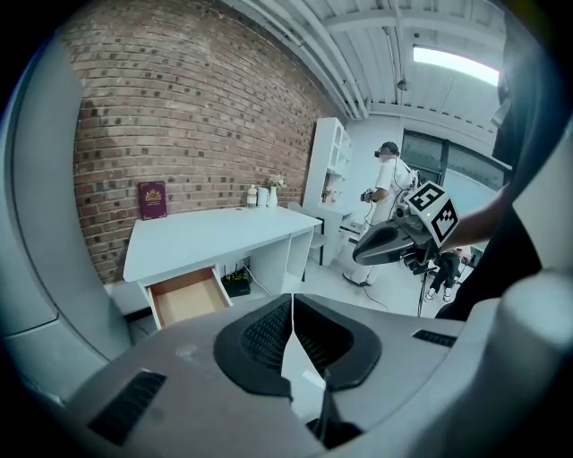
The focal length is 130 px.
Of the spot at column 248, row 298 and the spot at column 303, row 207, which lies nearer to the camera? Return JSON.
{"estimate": "spot at column 248, row 298"}
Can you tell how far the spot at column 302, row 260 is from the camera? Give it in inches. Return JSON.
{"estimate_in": 50.8}
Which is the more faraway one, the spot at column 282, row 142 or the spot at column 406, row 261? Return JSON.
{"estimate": "spot at column 282, row 142"}
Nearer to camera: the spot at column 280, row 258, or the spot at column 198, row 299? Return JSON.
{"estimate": "spot at column 198, row 299"}
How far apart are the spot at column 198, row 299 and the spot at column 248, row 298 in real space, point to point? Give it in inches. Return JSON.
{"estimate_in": 27.0}
